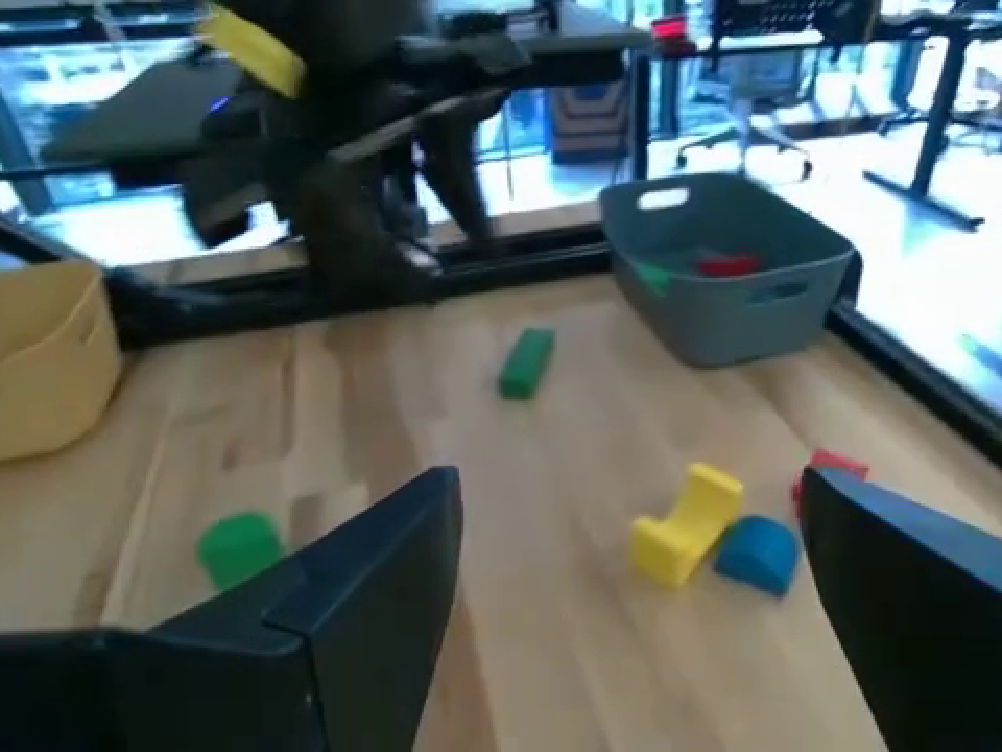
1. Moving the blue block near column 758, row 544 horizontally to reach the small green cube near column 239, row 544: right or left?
left
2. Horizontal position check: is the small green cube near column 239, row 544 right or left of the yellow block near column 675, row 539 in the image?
left
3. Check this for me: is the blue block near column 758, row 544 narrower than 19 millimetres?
no
